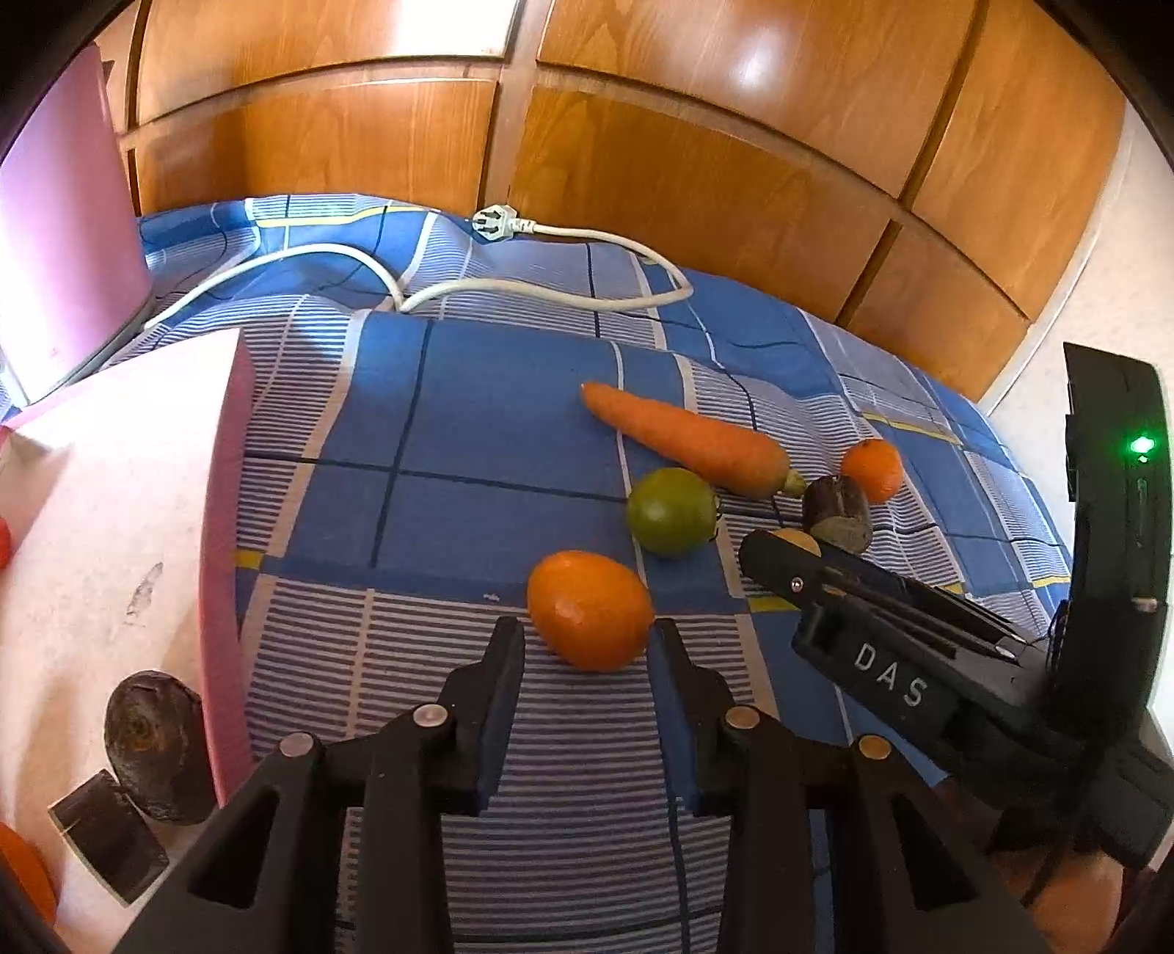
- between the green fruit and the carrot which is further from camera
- the carrot
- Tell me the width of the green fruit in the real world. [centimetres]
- ~3.5 centimetres
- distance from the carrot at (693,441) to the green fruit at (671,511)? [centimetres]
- ~5.1 centimetres
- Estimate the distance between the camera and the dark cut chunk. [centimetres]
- ~17.3 centimetres
